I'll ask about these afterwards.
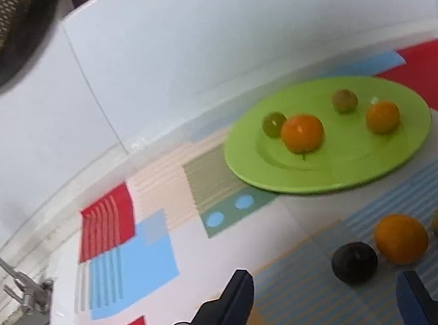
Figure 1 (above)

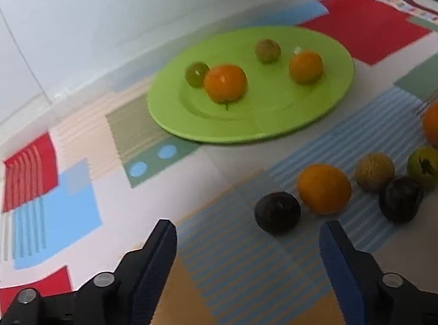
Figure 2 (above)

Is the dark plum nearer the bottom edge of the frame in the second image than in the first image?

no

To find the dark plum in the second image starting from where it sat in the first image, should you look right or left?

left

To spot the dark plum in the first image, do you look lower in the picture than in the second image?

yes

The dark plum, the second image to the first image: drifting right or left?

right

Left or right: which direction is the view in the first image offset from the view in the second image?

left

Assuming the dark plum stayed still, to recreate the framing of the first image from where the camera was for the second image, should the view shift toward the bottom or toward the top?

toward the top

